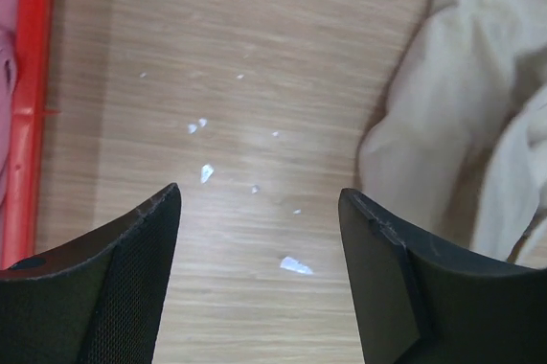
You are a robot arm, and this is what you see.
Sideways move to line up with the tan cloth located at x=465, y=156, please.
right by 8.2in
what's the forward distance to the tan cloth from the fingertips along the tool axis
approximately 6.4in
